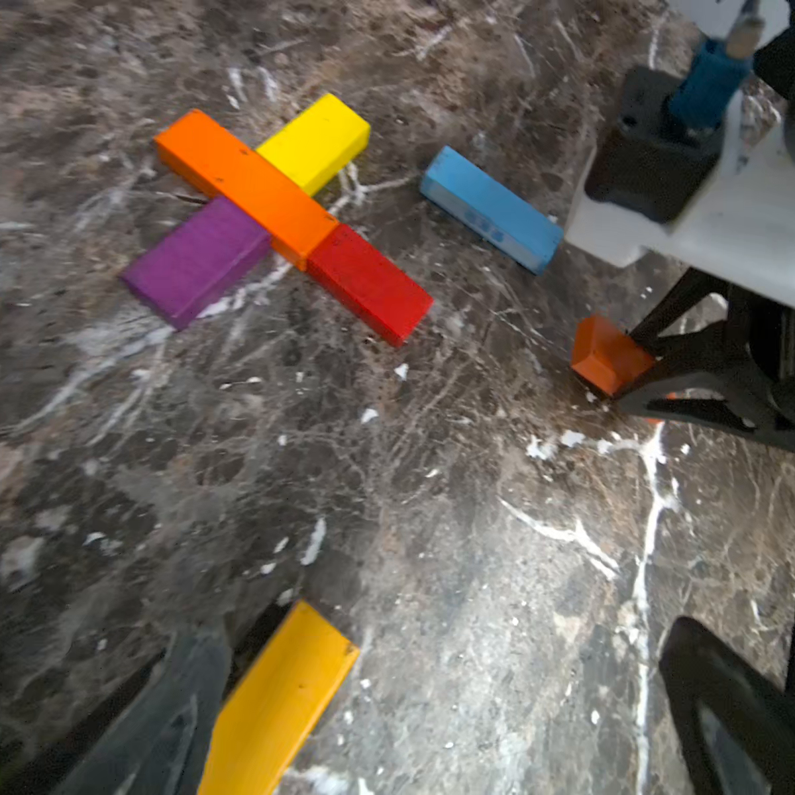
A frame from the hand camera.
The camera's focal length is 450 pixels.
Q: Could you work out how far sideways the hand needs to shift to line up with the purple block at pixel <179, 277>? I need it in centimetres. A rough figure will do.
A: 11 cm left
Q: What distance is the yellow block at pixel <321, 139> from the robot's fingertips? I need it in centimetres. A rough figure will do.
A: 24 cm
Q: Report the distance the purple block at pixel <179, 277> lies ahead of the fingertips along the gripper's heading. I need it in centimetres. A rough figure will do.
A: 13 cm
Q: fingers to the light blue block at pixel <479, 203> how far
I need it in centimetres. A rough figure will do.
A: 22 cm
Q: Compute the distance along the gripper's forward axis from the finger tips to the red block at pixel <348, 266>. I need it in centimetres. A rough figure will do.
A: 16 cm
